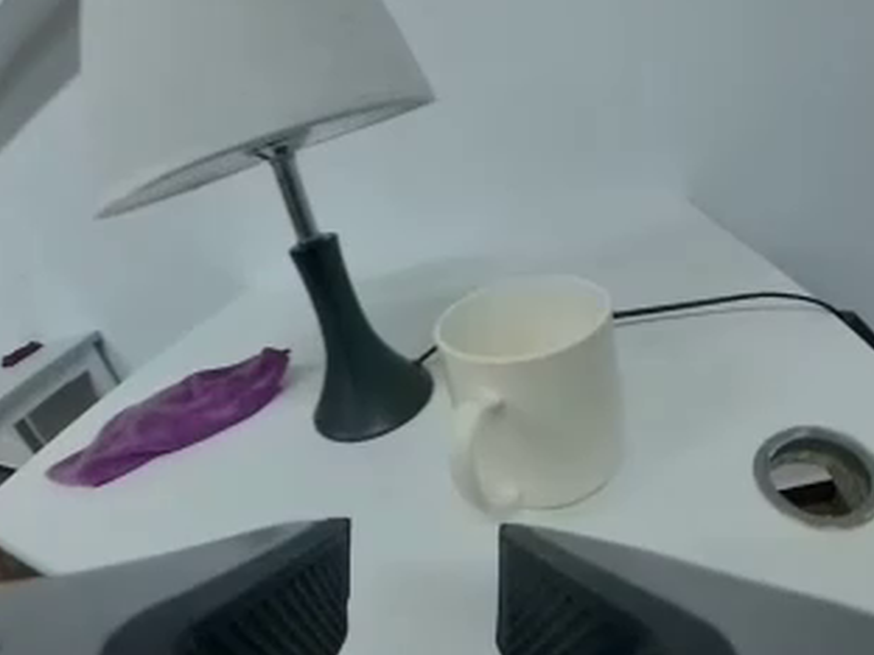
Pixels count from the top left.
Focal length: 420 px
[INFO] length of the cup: 11.6cm
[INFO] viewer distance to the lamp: 15.3cm
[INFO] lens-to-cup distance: 16.4cm
